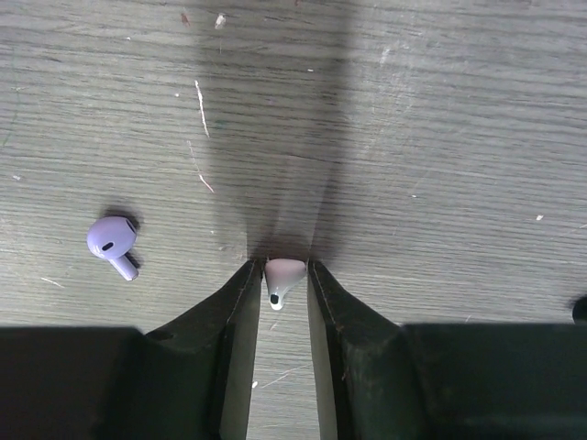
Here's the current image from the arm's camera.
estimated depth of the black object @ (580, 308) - 15.7cm.
